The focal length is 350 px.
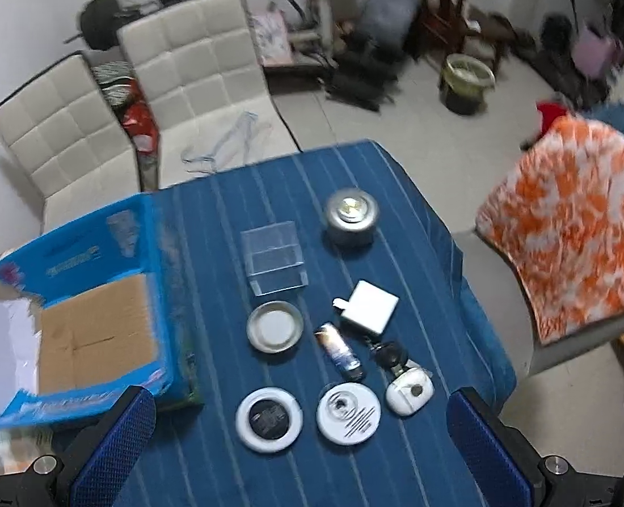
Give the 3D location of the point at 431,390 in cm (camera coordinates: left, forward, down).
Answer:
(-13.9, 36.4, 15.5)

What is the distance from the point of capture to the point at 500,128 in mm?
1617

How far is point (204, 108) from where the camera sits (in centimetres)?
107.9

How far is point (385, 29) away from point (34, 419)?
187.2 centimetres

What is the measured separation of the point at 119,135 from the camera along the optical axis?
1.008 meters

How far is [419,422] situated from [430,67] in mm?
2158

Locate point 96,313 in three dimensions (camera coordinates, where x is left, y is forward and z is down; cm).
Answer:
(32.2, 44.5, 8.3)

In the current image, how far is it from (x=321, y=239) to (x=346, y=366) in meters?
0.178

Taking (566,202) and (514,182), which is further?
(514,182)

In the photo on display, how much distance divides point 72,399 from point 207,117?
0.981 m

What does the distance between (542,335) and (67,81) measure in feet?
4.777

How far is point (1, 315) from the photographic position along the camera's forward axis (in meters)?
0.384

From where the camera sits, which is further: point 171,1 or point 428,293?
point 171,1

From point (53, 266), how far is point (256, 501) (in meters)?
0.436

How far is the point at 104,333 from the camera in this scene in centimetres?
43.0

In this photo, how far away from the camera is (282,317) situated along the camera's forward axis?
0.414 meters

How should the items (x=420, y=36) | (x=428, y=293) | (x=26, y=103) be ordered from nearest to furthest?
(x=428, y=293)
(x=26, y=103)
(x=420, y=36)

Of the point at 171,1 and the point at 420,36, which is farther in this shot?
the point at 420,36

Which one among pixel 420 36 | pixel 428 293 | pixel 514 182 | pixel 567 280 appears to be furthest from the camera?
pixel 420 36

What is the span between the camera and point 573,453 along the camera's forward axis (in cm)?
86.4

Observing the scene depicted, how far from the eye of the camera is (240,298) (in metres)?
0.448

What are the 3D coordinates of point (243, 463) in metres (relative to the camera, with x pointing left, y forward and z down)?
(0.080, 0.349, 0.243)

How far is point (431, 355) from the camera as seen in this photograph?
1.309 ft
